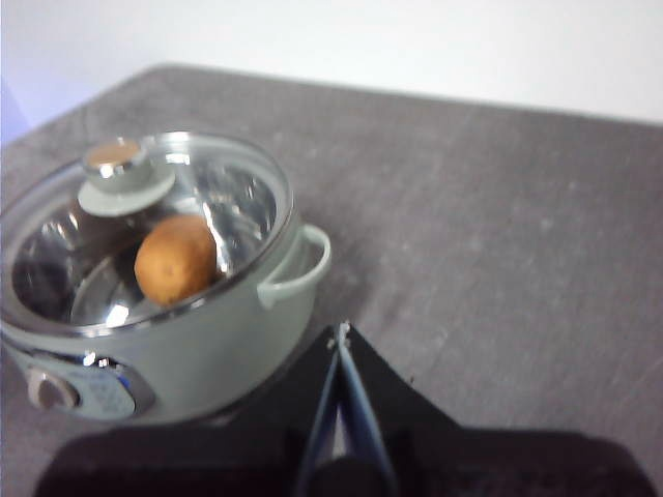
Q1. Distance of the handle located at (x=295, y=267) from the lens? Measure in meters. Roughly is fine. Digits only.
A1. 0.35

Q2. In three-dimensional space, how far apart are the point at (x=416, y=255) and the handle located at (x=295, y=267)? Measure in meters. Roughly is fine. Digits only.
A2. 0.20

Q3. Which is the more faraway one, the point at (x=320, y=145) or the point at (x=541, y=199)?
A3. point at (x=320, y=145)

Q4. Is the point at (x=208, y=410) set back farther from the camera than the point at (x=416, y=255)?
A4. Nope.

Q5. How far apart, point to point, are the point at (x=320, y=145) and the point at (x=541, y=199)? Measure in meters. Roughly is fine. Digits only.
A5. 0.32

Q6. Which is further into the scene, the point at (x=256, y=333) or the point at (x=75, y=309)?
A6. point at (x=75, y=309)

